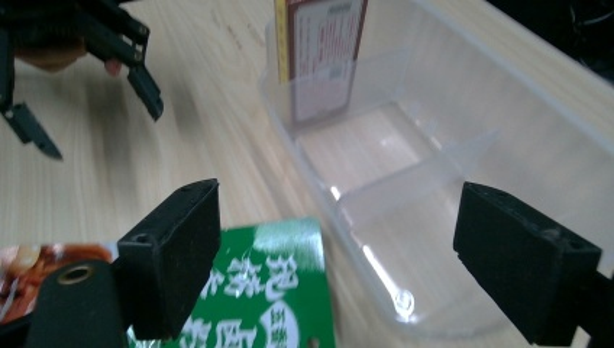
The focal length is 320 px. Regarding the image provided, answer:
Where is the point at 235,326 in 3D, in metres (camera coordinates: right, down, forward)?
(-0.044, 0.095, 0.194)

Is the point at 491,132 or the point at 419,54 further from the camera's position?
the point at 419,54

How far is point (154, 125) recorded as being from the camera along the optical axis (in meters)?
0.300

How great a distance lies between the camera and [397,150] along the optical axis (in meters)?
0.283

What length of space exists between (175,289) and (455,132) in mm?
257

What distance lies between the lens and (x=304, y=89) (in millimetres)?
250

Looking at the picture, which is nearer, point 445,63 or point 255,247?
point 255,247

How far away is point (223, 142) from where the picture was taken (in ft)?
0.945

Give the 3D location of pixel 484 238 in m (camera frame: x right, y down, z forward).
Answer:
(0.047, 0.017, 0.083)

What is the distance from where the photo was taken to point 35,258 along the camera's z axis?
0.216 m

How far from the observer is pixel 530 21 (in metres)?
1.129

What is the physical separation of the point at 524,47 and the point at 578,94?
0.085 m

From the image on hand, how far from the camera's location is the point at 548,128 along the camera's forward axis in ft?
0.641

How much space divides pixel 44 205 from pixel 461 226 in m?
0.302

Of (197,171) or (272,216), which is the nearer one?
(272,216)

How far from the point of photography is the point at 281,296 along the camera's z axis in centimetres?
20.3

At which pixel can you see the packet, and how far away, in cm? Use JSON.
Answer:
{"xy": [268, 305], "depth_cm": 20.1}

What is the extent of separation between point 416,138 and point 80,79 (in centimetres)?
35.4
